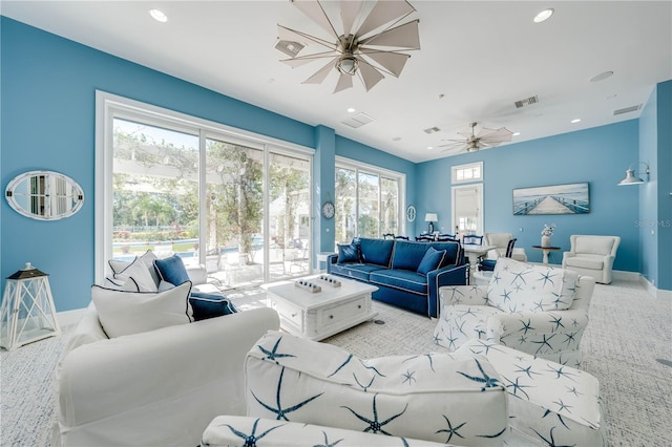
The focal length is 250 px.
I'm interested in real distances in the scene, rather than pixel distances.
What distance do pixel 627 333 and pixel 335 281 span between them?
10.5 ft

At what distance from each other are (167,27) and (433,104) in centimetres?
393

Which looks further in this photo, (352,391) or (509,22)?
(509,22)

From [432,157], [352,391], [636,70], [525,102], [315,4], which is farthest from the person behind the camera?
[432,157]

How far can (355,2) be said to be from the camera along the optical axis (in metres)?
2.04

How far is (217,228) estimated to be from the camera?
13.6 ft

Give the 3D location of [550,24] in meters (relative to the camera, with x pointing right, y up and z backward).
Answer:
(2.25, 2.08, -2.59)

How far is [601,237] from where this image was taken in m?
5.11

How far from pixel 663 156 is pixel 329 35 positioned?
205 inches

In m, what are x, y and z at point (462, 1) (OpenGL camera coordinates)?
(1.18, 2.08, -2.32)

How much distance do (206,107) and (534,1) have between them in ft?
13.8

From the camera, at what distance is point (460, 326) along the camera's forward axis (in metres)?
2.10

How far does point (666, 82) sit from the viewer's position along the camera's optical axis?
3.67 metres

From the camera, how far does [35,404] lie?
165 cm

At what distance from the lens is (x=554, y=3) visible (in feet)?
7.70

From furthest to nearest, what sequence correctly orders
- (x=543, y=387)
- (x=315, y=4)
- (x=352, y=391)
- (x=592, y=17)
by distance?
(x=592, y=17), (x=315, y=4), (x=543, y=387), (x=352, y=391)

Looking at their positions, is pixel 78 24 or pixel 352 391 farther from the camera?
pixel 78 24

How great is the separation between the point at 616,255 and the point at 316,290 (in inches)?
259

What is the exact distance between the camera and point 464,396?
483 mm

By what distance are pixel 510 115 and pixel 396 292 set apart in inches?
170

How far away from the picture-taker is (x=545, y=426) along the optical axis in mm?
954

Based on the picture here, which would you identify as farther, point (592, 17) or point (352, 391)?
point (592, 17)

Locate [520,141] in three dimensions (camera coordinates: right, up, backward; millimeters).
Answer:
(4766, 2132, -6398)
